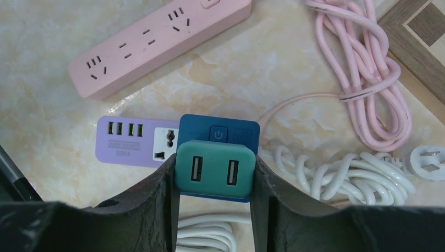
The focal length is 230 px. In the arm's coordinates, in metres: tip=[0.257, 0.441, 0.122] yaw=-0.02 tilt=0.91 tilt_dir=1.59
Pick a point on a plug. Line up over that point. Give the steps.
Plug: at (215, 158)
Spot straight below the gripper: (216, 158)
Gap right in the image ≈ 0.001 m
Gap up in the image ≈ 0.004 m
Image right, in the arm's axes = (cos(yaw), sin(yaw)) = (cos(-0.02), sin(-0.02)) = (1.000, -0.020)
Image up, in the arm's axes = (-sin(yaw), cos(yaw)) = (0.020, 1.000)
Move = gap right × image right + gap up × image up = 0.001 × (1.000, -0.020) + 0.004 × (0.020, 1.000) = (0.001, 0.004) m
New position = tip + move = (0.257, 0.441) + (0.001, 0.004) = (0.258, 0.445) m
Distance to move = √(0.001² + 0.004²) = 0.004 m
Lined up before the move (within 0.02 m)? 0.004 < 0.02, so yes
